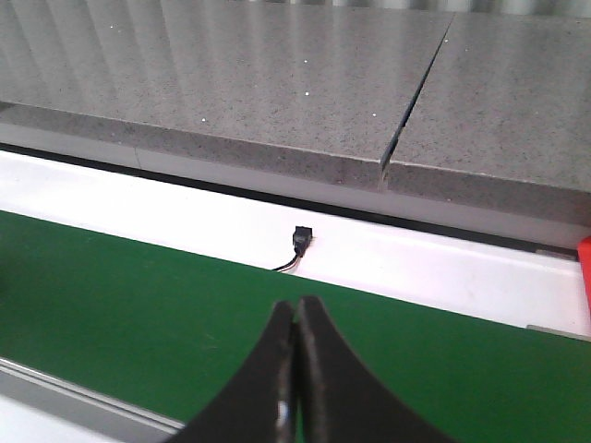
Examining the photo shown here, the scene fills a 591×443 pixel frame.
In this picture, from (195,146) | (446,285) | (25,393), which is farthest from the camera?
(195,146)

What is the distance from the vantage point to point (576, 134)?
51.9cm

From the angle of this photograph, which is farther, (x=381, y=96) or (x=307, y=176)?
(x=381, y=96)

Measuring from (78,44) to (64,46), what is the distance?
0.086ft

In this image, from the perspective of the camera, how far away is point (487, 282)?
1.554 feet

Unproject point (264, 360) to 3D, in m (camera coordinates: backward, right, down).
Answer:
(-0.084, -0.005, 0.027)

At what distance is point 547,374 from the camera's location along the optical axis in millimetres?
315

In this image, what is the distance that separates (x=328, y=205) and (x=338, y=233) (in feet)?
0.169

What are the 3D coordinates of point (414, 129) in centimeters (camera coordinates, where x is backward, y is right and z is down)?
(-54.6, 14.6, -9.8)

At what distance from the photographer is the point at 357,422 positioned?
0.064 meters

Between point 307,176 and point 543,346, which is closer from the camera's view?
point 543,346

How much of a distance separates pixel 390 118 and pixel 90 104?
0.419 meters

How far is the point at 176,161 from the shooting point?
24.78 inches

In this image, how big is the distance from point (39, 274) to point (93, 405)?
151mm

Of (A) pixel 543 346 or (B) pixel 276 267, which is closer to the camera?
(A) pixel 543 346

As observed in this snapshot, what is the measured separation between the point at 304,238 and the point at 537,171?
252 millimetres

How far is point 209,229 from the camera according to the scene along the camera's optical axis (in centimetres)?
56.9

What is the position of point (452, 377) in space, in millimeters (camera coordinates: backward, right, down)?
(-318, 110, 115)

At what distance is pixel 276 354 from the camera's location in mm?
86

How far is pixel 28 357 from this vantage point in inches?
13.85

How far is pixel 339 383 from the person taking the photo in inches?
2.98

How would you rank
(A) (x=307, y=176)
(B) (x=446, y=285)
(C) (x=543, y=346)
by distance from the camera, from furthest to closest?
1. (A) (x=307, y=176)
2. (B) (x=446, y=285)
3. (C) (x=543, y=346)

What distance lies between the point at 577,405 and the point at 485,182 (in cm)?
23.0
